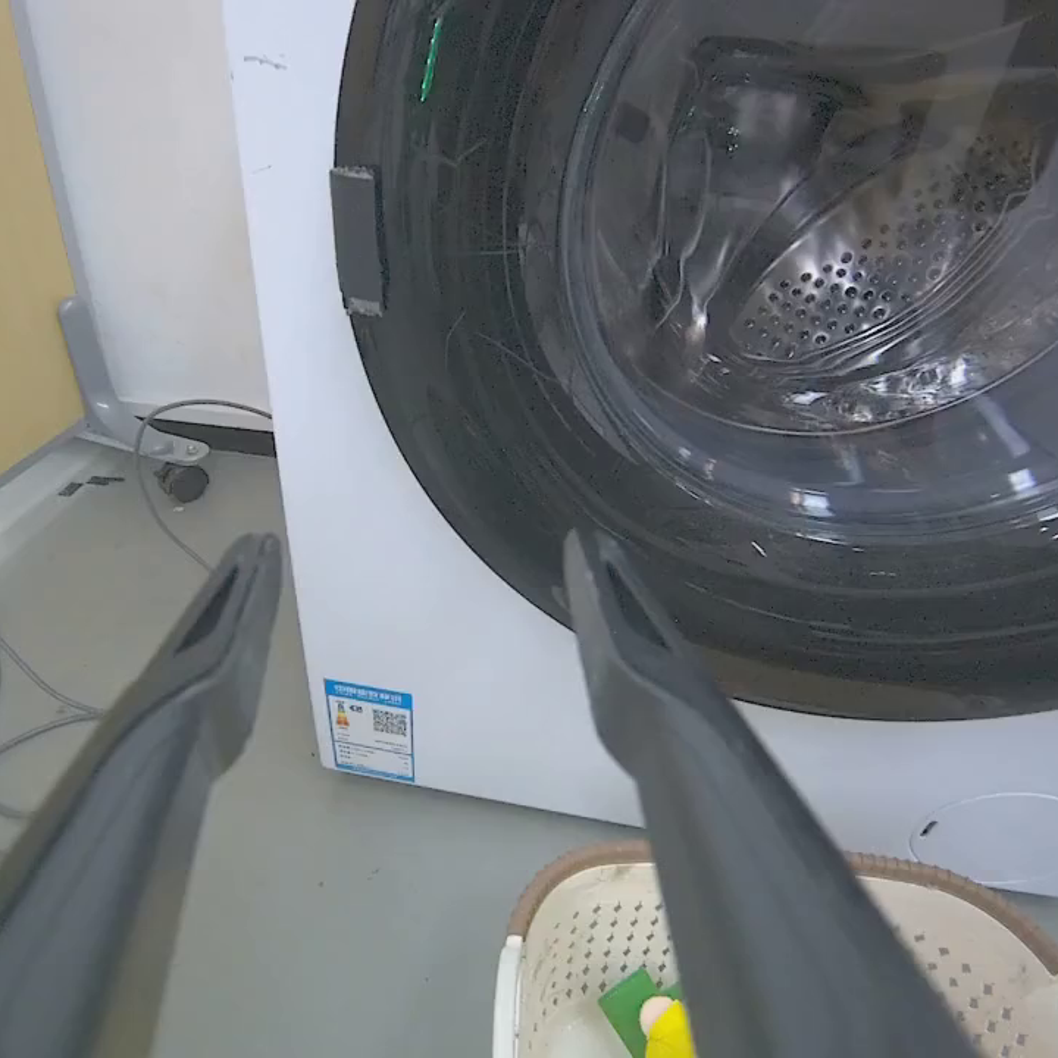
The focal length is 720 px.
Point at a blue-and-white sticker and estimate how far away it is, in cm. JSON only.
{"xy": [368, 710], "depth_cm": 54.6}
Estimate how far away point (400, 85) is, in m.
0.283
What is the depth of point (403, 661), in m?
0.507
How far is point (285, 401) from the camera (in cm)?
40.7
